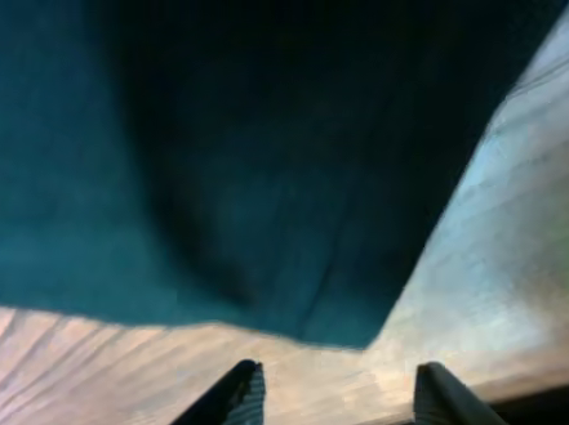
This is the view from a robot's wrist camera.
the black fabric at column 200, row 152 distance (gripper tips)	6 centimeters.
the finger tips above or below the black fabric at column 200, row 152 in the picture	Below.
